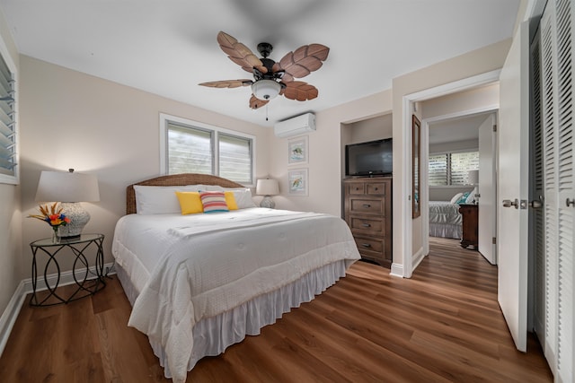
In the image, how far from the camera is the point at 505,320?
1.69 meters

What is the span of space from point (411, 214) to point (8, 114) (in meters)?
4.09

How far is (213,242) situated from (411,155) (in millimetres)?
2424

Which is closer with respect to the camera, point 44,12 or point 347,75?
point 44,12

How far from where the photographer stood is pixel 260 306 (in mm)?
1648

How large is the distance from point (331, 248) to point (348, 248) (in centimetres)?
28

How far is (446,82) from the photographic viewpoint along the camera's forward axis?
2.33m

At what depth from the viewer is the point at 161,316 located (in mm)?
1170

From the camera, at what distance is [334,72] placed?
2574 mm

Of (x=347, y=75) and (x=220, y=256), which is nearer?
(x=220, y=256)

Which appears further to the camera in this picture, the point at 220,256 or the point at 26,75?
the point at 26,75

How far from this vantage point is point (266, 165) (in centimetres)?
464

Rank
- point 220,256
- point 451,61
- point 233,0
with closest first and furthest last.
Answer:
1. point 220,256
2. point 233,0
3. point 451,61

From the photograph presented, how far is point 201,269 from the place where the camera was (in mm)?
1230

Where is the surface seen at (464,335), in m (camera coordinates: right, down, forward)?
(1.23, 1.00, 1.54)

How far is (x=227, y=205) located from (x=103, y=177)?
4.93 feet

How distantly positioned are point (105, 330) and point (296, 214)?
5.80ft

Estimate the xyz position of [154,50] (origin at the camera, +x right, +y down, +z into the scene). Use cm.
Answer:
(-129, -136, 214)

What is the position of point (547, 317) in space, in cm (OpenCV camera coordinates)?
(151, 73, 128)

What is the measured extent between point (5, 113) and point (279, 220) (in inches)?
98.2

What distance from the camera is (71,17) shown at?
1.74m

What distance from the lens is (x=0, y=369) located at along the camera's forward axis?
1240mm

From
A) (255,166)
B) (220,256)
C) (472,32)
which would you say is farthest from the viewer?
(255,166)
